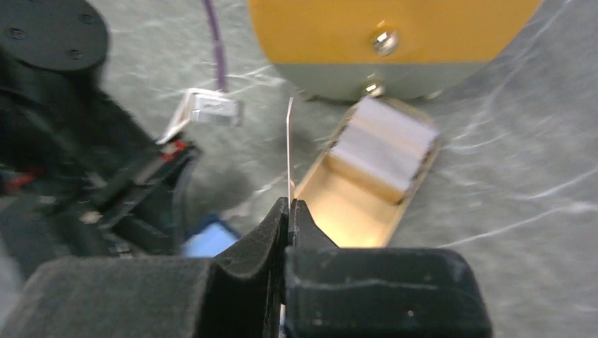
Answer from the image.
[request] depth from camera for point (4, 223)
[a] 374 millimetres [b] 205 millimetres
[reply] a
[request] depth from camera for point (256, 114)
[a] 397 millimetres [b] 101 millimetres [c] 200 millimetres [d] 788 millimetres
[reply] a
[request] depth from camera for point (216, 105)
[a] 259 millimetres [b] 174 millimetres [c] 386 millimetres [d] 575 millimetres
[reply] a
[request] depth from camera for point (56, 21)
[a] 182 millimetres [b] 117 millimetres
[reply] a
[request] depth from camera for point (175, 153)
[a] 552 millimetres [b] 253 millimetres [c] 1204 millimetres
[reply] b
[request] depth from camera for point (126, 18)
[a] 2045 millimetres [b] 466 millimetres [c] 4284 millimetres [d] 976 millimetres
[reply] b
